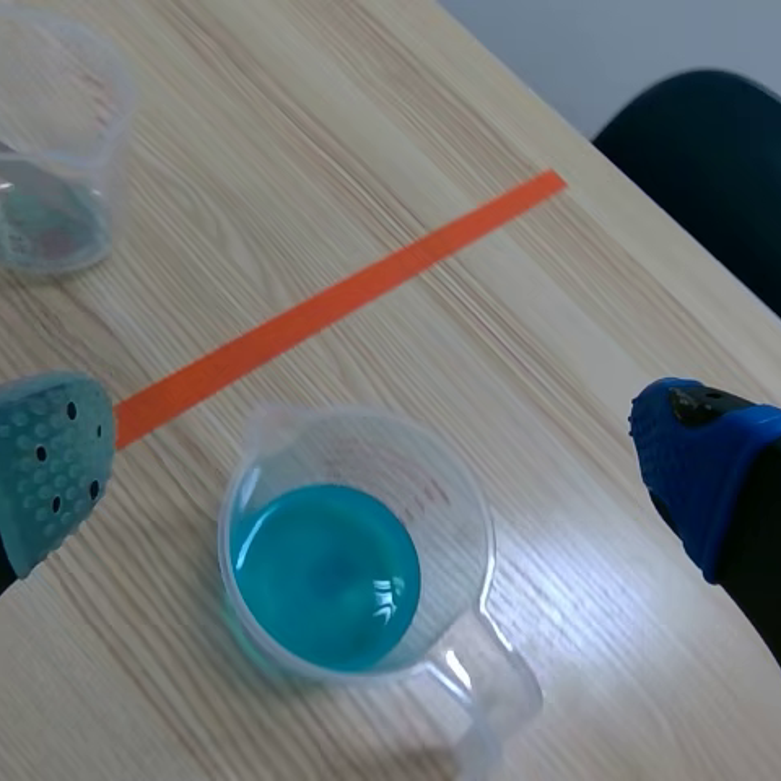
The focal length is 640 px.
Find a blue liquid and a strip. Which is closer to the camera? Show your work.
Blue liquid: at (324, 560), depth: about 27.0 cm
Strip: at (199, 381), depth: about 31.0 cm
Comparison: 27.0 < 31.0
Closer: blue liquid
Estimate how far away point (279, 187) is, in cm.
38.8
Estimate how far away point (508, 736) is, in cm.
27.8
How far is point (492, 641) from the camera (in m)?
0.293
